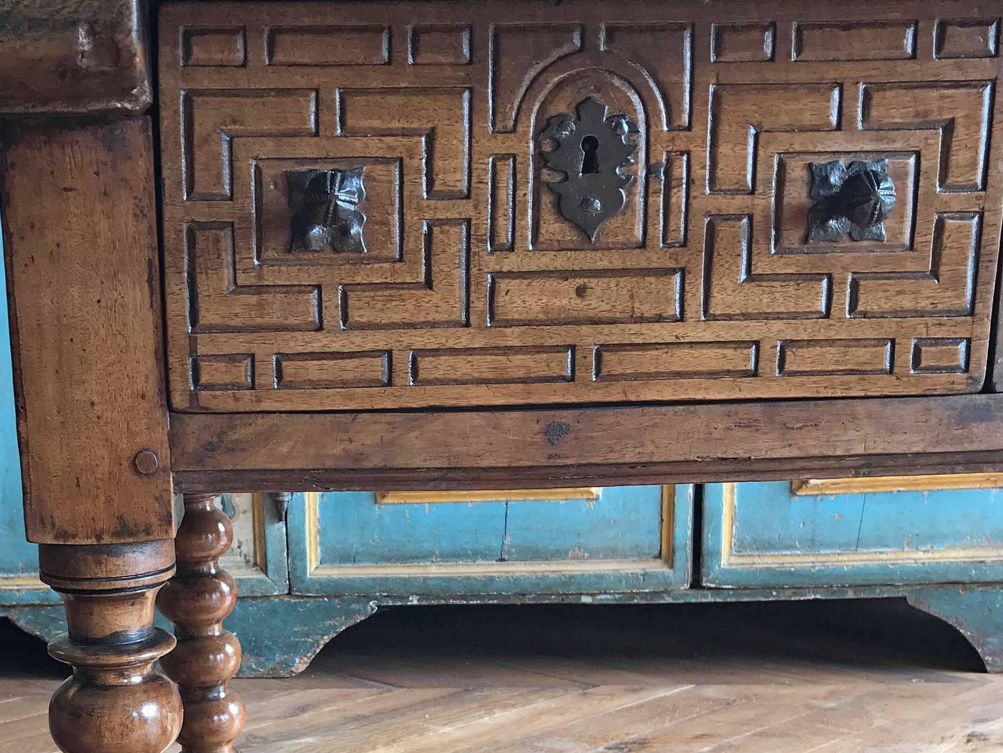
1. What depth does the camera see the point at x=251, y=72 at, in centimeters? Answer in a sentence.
I'd say 109.6 cm.
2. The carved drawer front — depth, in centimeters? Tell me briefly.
Looks like 111.6 cm.
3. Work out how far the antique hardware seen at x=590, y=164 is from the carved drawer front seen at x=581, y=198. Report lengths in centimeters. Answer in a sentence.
They're about 1.8 cm apart.
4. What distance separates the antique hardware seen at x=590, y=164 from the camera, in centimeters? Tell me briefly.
Roughly 111.6 cm from the viewpoint.
